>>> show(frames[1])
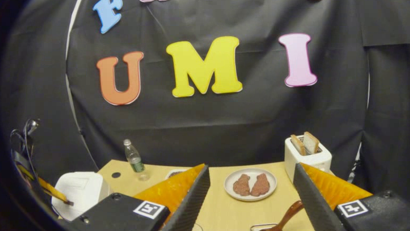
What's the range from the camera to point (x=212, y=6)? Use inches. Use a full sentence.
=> The camera depth at point (x=212, y=6) is 28.5 in.
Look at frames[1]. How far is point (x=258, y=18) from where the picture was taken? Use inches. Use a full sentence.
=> Seen from the camera, point (x=258, y=18) lies at a depth of 27.6 in.
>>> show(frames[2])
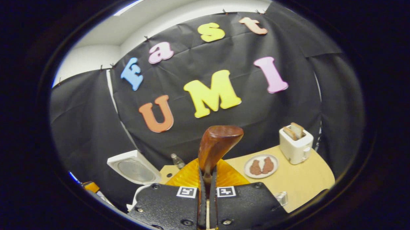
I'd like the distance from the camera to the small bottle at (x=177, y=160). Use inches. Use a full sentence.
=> In this image, the depth of the small bottle at (x=177, y=160) is roughly 23.1 in.
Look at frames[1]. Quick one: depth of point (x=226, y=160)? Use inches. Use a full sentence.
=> The camera's distance to point (x=226, y=160) comes out to 34.5 in.
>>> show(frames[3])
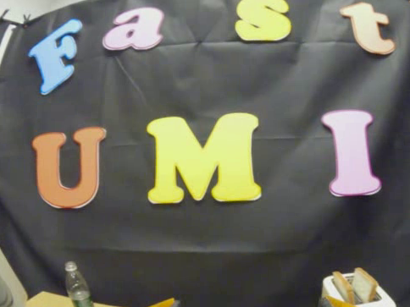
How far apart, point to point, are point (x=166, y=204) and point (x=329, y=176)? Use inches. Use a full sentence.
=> The distance from point (x=166, y=204) to point (x=329, y=176) is 20.6 in.
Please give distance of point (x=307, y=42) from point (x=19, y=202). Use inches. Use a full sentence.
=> In the real scene, point (x=307, y=42) and point (x=19, y=202) are separated by 49.3 in, point to point.
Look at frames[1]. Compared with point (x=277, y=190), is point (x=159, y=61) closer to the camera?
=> nope
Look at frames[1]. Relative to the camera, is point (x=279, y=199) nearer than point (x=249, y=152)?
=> yep
